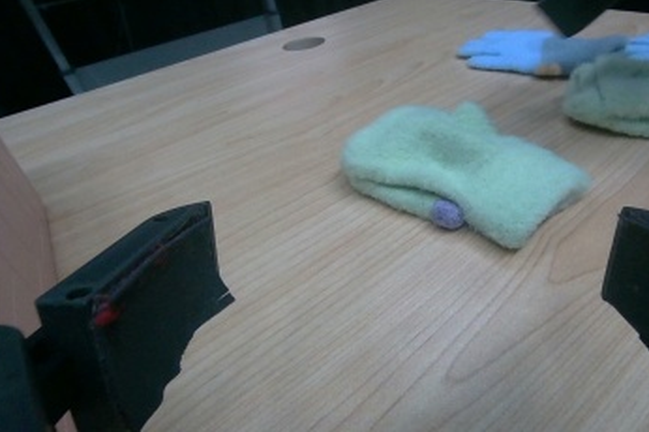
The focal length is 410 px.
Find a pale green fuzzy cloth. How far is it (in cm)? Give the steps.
Location: (430, 154)
Edges: (369, 126), (555, 211)
Apparent size = √((555 − 369)² + (211 − 126)²) = 205 px
Actual size ≈ 10.4 cm
Distance from the camera = focal length × actual size / apparent size = 410 × 10.4 / 205 = 20.8 cm
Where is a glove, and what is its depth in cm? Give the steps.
Location: (541, 53)
Edges: (458, 53), (603, 53)
Apparent size = 603 − 458 = 145 px
Actual size ≈ 11.4 cm
Distance from the camera = focal length × actual size / apparent size = 410 × 11.4 / 145 = 32.2 cm
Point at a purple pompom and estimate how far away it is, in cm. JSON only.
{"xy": [447, 211], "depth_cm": 18.1}
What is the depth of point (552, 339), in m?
0.14
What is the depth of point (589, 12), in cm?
18.5
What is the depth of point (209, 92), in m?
0.37
